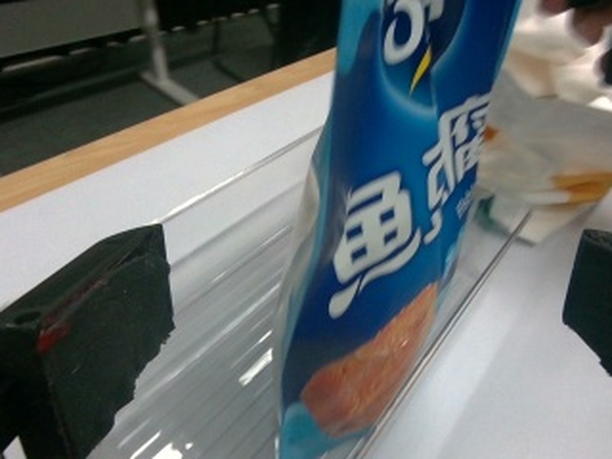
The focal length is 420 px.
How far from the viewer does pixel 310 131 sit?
45.2 centimetres

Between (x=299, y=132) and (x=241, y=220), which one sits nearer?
(x=241, y=220)

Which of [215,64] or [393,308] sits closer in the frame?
[393,308]

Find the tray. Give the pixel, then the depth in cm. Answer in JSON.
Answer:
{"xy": [211, 364], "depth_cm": 25.4}

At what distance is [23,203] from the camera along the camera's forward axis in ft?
1.144

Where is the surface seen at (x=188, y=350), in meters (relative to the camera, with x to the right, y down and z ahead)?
(-0.072, 0.075, 0.260)

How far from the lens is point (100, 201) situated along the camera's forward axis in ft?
1.163

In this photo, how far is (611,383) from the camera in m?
0.252

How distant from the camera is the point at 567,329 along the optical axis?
0.918 feet

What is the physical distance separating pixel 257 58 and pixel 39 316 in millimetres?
2226

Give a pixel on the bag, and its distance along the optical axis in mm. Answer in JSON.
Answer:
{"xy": [393, 238], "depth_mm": 136}

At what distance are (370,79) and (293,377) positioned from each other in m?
0.097

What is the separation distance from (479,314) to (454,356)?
0.042 metres

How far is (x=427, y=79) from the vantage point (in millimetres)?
122

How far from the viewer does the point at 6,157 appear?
1441 mm

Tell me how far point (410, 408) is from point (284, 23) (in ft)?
5.094

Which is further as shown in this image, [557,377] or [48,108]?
[48,108]

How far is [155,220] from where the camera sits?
1.120ft

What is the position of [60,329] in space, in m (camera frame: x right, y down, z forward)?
(-0.033, 0.014, 0.058)
